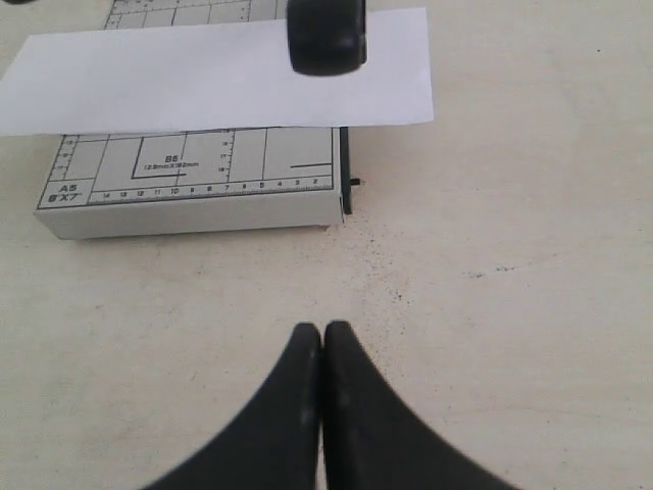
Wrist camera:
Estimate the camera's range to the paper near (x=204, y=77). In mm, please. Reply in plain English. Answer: Measured from the camera, the paper near (x=204, y=77) is 340 mm away.
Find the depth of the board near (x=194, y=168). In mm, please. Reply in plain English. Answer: From the lens, the board near (x=194, y=168) is about 296 mm away.
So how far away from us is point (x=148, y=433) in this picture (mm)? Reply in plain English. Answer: Point (x=148, y=433) has a depth from the camera of 252 mm.
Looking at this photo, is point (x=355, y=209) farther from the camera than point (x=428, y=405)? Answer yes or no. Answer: yes
